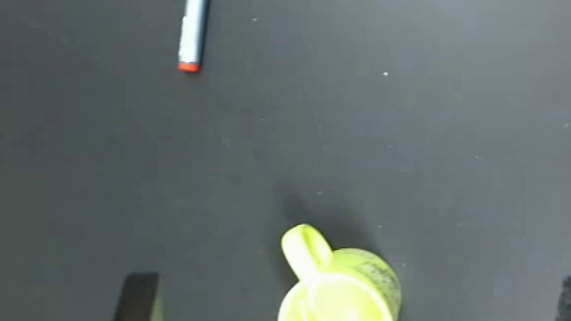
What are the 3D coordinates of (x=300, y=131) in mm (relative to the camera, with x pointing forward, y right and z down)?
(649, 12, -25)

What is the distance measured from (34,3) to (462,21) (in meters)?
0.39

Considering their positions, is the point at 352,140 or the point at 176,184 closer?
the point at 352,140

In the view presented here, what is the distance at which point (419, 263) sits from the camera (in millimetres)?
638

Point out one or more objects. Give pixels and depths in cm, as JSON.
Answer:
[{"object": "barrel", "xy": [195, 13], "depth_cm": 64.6}]

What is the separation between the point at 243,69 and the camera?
2.144 feet

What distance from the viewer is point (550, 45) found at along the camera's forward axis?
59.5 cm

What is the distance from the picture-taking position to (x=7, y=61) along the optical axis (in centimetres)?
70.8

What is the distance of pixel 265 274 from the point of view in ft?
2.20

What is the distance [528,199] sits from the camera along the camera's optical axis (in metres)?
0.61

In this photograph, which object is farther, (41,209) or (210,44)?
(41,209)

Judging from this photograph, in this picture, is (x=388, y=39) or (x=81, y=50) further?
(x=81, y=50)

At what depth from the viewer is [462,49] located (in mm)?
610

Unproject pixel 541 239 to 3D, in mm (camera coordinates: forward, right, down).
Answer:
(614, 207, 65)

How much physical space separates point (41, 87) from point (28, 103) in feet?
0.07

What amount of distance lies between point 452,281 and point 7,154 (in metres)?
0.44

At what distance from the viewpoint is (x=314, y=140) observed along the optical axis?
64.7 centimetres

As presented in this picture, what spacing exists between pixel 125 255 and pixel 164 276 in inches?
1.75
